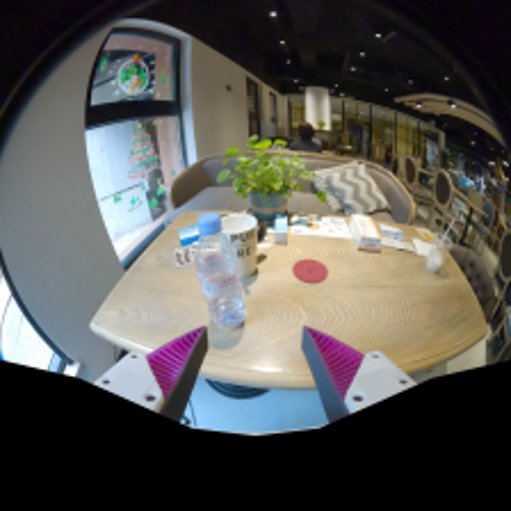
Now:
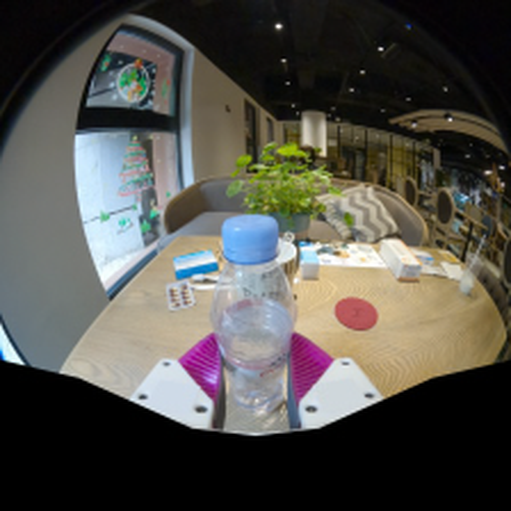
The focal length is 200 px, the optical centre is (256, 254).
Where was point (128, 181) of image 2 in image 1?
[136, 164]
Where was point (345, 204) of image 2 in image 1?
[336, 179]
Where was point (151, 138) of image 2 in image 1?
[155, 123]
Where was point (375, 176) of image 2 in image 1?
[379, 151]
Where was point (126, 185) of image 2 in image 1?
[134, 169]
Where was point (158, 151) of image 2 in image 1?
[162, 134]
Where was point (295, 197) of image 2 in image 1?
[270, 181]
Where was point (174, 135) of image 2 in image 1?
[176, 118]
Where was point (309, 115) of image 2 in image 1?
[312, 90]
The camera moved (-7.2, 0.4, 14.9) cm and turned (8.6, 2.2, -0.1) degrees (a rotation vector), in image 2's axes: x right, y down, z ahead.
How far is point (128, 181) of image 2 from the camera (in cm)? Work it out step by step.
Match in image 1: (136, 164)
Lens distortion: too large to triangulate
Estimated depth ≈ 104.5 cm
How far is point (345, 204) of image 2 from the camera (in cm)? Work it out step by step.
Match in image 1: (336, 179)
Lens distortion: too large to triangulate
Estimated depth ≈ 123.2 cm
